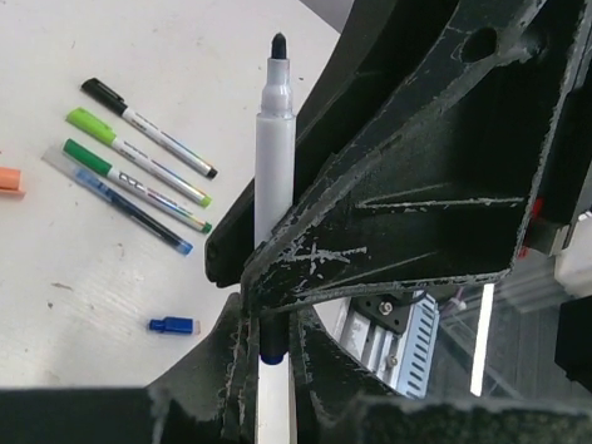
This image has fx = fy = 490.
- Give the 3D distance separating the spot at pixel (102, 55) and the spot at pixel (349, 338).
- 36.1 cm
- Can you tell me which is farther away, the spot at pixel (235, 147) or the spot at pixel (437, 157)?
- the spot at pixel (235, 147)
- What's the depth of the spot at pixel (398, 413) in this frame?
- 3.4 cm
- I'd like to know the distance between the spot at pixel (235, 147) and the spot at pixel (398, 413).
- 48.1 cm
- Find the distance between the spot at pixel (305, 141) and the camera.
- 13.2 cm
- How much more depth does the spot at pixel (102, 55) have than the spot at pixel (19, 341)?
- 13.1 cm
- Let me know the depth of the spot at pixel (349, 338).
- 48.8 cm
